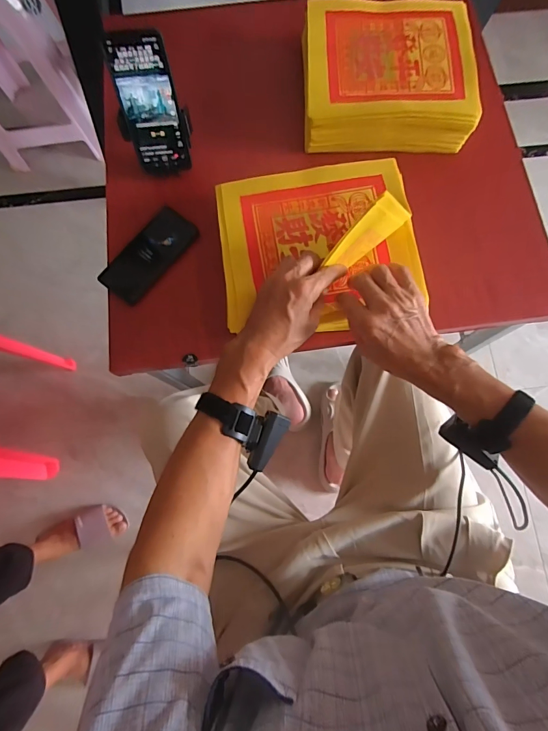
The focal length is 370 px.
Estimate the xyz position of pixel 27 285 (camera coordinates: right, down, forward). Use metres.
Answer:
(-0.772, -0.249, 1.186)

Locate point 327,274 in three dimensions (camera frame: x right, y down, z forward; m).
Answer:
(0.064, -0.108, 0.436)

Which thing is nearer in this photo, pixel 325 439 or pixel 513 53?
pixel 325 439

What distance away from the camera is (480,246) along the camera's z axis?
0.58 meters

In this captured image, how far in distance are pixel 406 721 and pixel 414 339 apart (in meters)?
0.32

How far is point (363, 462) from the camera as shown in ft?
1.83

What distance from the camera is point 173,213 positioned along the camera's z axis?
1.924ft

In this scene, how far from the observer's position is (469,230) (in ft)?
1.95

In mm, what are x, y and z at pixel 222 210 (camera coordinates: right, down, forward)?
(-72, -221, 529)

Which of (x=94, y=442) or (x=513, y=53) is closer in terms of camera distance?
(x=94, y=442)

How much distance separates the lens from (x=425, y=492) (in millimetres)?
507

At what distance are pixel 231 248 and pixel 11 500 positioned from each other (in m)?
0.95

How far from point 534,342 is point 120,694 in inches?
50.70

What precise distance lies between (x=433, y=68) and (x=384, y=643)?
74.3cm

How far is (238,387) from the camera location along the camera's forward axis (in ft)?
1.31

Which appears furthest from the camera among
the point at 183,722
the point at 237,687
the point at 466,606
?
the point at 466,606

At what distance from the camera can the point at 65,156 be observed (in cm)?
139.4

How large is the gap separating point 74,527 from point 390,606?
0.90m

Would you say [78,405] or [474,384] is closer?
[474,384]

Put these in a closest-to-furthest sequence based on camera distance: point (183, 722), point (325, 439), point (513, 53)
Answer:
point (183, 722) → point (325, 439) → point (513, 53)

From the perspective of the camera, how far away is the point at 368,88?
56.0 centimetres

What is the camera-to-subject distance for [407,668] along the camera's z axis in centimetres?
24.4

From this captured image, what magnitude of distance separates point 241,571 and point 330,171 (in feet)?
1.85
